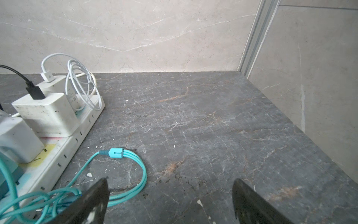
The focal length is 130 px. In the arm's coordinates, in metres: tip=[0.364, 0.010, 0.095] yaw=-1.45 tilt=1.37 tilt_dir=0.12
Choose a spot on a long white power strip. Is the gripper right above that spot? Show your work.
Long white power strip: at (63, 154)
Spot straight below the gripper: (171, 219)
Offset right in the picture ≈ -0.160 m
Offset up in the picture ≈ 0.064 m
Picture right, in the arm's axes = (cos(yaw), sin(yaw)) = (cos(-1.45), sin(-1.45)) = (0.121, -0.993)
Picture up, in the arm's axes = (-sin(yaw), cos(yaw)) = (0.993, 0.121)
Move = offset right * picture right + offset up * picture up = -0.160 * (0.121, -0.993) + 0.064 * (0.993, 0.121) = (0.044, 0.167) m
Goal = tip + move = (0.364, 0.010) + (0.044, 0.167) = (0.408, 0.177) m
Length of the move = sqrt(0.044^2 + 0.167^2) = 0.173 m
Lined up (within 0.02 m)? 0.173 >= 0.02, so no
